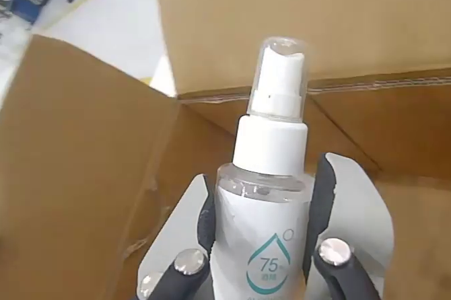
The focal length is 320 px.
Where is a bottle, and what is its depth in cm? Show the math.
Location: (261, 191)
Edge pixels: (216, 209), (306, 221)
Size in the image = √((306 - 216)² + (221 - 209)²) = 91 px
Physical size ≈ 3.3 cm
Depth = focal length · physical size / size in the image = 320 · 3.3 / 91 = 11.6 cm
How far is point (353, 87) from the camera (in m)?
0.176
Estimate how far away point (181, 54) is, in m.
0.266
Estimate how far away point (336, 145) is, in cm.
27.3
